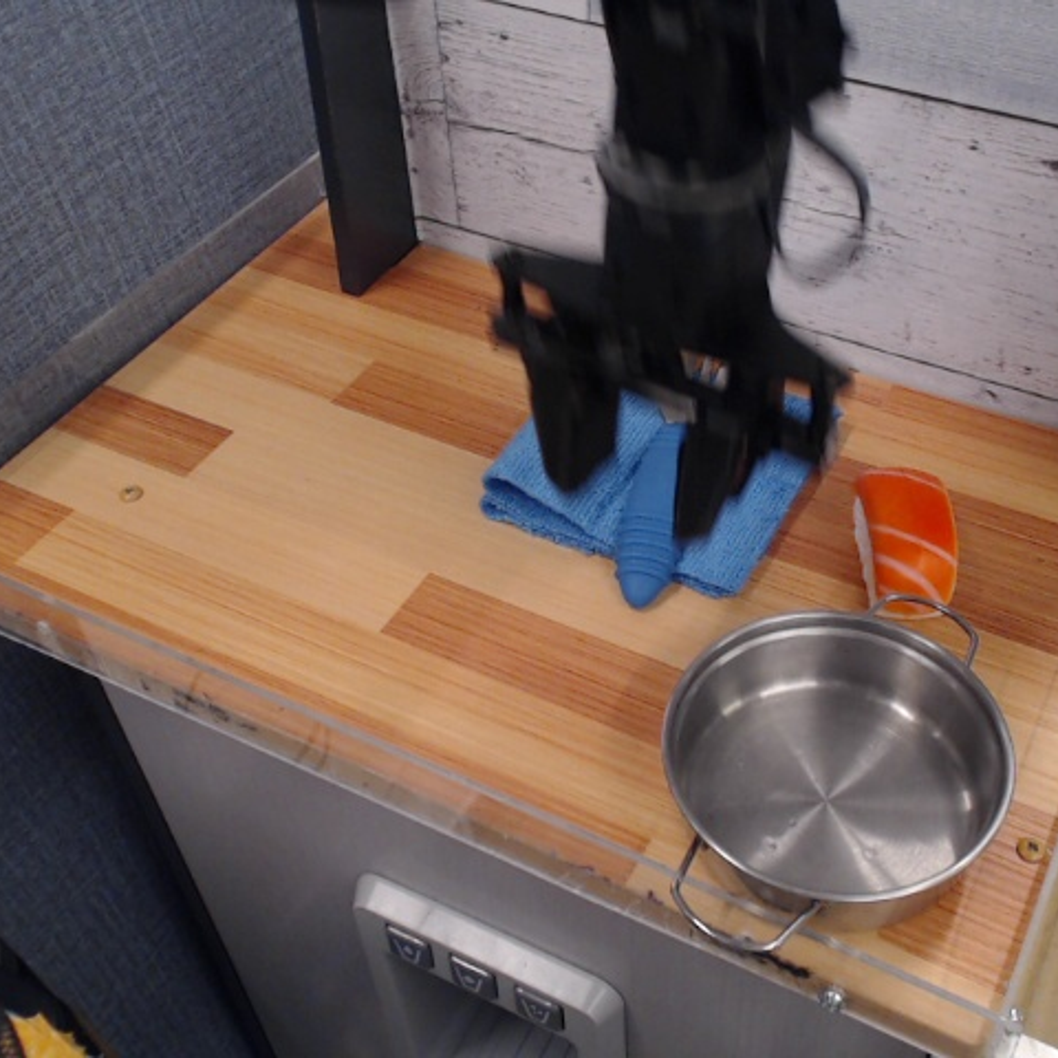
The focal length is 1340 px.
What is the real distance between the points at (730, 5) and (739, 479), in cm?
11.6
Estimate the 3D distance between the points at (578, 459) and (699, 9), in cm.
13.4
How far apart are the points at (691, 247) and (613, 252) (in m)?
0.022
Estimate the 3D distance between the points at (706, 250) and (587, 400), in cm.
7.0
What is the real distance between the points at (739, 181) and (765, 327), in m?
0.048
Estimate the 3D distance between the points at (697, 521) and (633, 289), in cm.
6.9
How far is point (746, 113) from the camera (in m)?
0.300
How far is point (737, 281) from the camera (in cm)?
34.1
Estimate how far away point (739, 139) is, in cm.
30.4
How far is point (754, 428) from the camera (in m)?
0.338
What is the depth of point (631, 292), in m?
0.332
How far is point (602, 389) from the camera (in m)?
0.365
